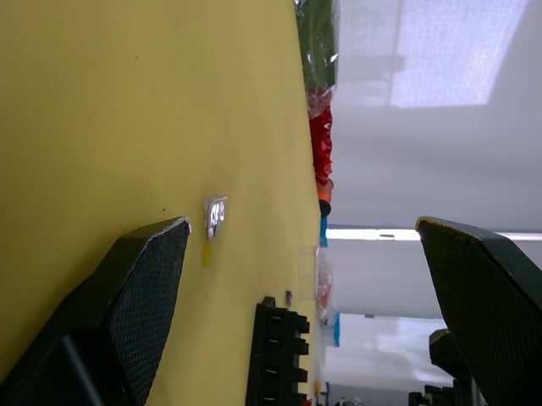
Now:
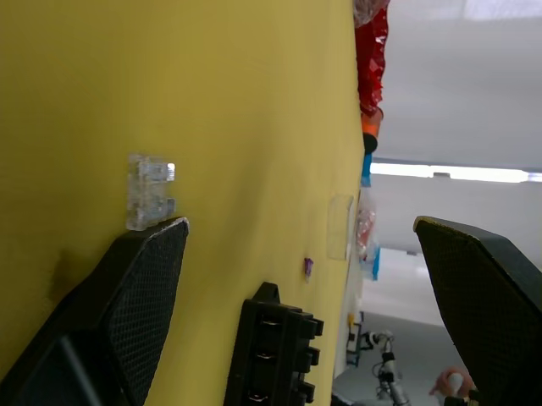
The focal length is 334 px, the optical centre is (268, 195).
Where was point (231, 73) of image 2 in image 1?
[252, 150]
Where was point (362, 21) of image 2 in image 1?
[314, 115]
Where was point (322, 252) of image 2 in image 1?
[296, 292]
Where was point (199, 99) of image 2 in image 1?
[241, 164]
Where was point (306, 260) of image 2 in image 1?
[287, 292]
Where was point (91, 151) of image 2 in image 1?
[210, 186]
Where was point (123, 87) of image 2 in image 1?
[219, 156]
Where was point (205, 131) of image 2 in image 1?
[243, 182]
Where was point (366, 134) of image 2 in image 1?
[321, 200]
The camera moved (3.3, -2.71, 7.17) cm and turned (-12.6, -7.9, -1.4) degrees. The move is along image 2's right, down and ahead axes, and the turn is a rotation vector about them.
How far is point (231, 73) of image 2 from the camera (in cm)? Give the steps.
In image 1: (252, 150)
Lens distortion: small
With the camera's turn undone = (252, 150) rotated by (12.6, 7.9, 1.4) degrees = (301, 71)
Shift in x = 301 − 231 = 70 px
Pixels from centre = 301 − 268 = 33 px
Depth = (focal length × move right − pixels from centre × move ahead) / shift = (334 × 3.3 − 33 × 7.17) / 70 = (1102.2 − 236.61) / 70 = 865.59 / 70 = 12.4 cm
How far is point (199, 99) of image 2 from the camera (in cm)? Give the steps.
In image 1: (241, 164)
Lens distortion: small
With the camera's turn undone = (241, 164) rotated by (12.6, 7.9, 1.4) degrees = (289, 87)
Shift in x = 289 − 199 = 90 px
Pixels from centre = 289 − 268 = 21 px
Depth = (focal length × move right − pixels from centre × move ahead) / shift = (334 × 3.3 − 21 × 7.17) / 90 = (1102.2 − 150.57) / 90 = 951.63 / 90 = 10.6 cm
